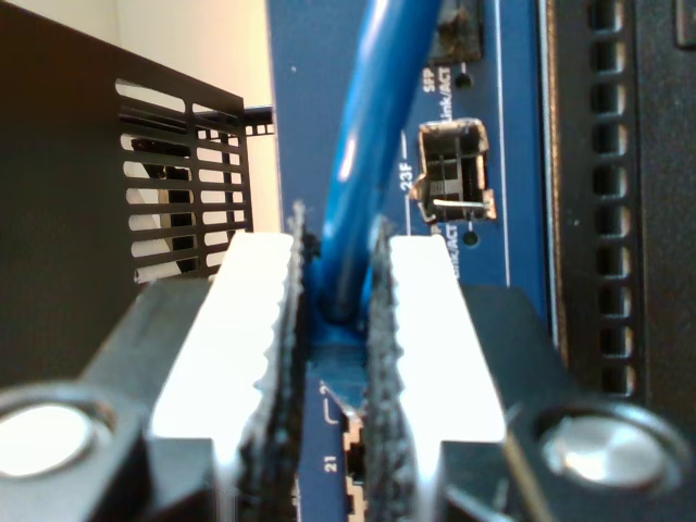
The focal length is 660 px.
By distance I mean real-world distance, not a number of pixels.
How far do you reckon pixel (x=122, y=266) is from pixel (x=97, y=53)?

10.7 cm.

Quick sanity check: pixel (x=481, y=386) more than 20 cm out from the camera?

No.

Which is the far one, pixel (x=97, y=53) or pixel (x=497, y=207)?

Pixel (x=97, y=53).

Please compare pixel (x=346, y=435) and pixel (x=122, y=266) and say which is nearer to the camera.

Pixel (x=346, y=435).

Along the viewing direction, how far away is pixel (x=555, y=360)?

7.6 cm.

